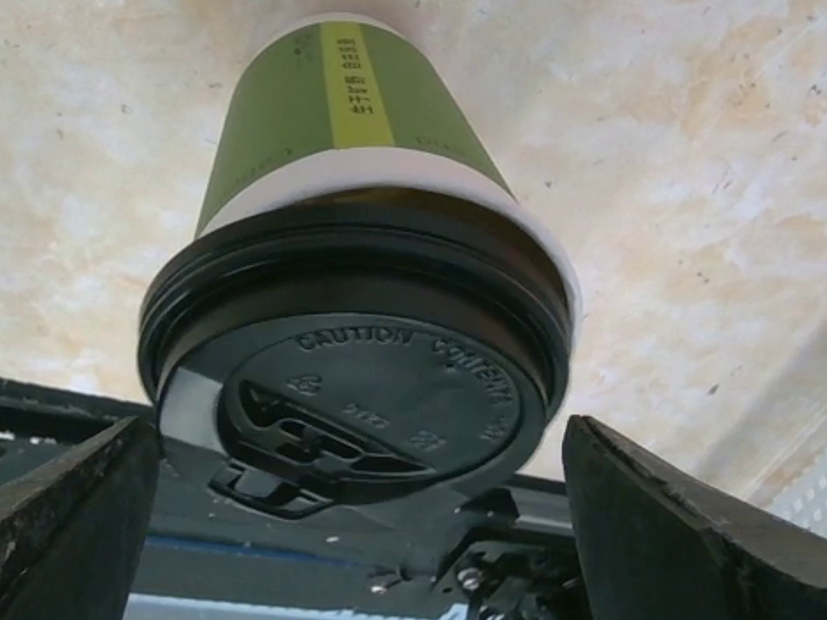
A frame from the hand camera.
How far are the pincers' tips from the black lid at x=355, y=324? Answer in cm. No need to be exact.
approximately 3 centimeters
